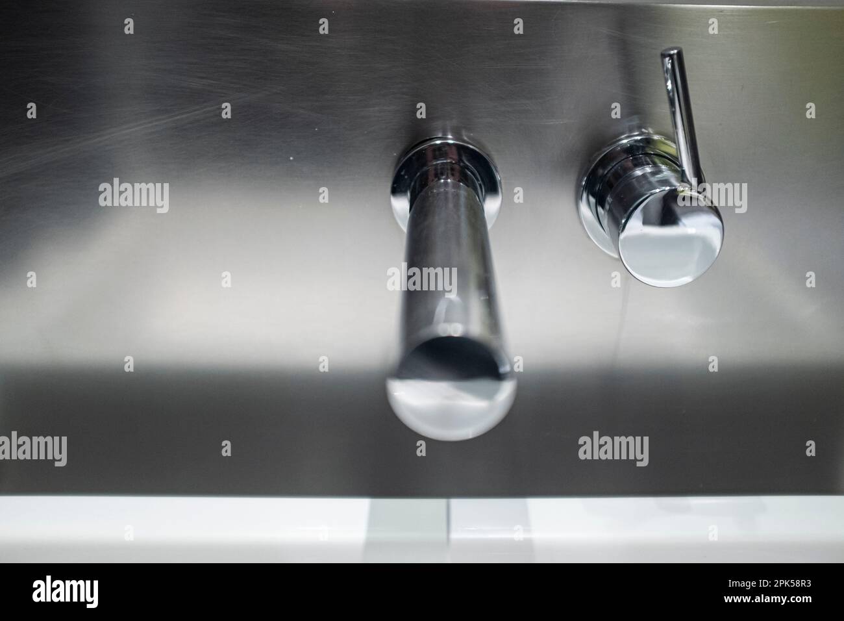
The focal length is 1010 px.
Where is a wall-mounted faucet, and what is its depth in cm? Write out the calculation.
Pixel: (450, 295)
Opposite edges: (445, 138), (455, 440)
Apparent size = sqrt((455 - 445)**2 + (440 - 138)**2) = 302 px
Physical size ~ 11.7 cm
Distance = focal length * physical size / apparent size = 1010 * 11.7 / 302 = 39.1 cm
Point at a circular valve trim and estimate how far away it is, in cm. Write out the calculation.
Pixel: (608, 165)
Opposite edges: (584, 227), (645, 131)
Apparent size = sqrt((645 - 584)**2 + (227 - 131)**2) = 114 px
Physical size ~ 6.1 cm
Distance = focal length * physical size / apparent size = 1010 * 6.1 / 114 = 54.0 cm
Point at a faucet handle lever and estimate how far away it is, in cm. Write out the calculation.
Pixel: (682, 115)
Opposite edges: (670, 47), (694, 188)
Apparent size = sqrt((694 - 670)**2 + (188 - 47)**2) = 143 px
Physical size ~ 6.7 cm
Distance = focal length * physical size / apparent size = 1010 * 6.7 / 143 = 47.3 cm
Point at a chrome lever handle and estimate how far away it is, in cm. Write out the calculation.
Pixel: (655, 196)
Opposite edges: (653, 286), (663, 50)
Apparent size = sqrt((663 - 653)**2 + (286 - 50)**2) = 236 px
Physical size ~ 11.0 cm
Distance = focal length * physical size / apparent size = 1010 * 11.0 / 236 = 47.1 cm
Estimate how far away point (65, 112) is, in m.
0.542
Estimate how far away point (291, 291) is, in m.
0.584
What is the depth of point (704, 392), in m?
0.616
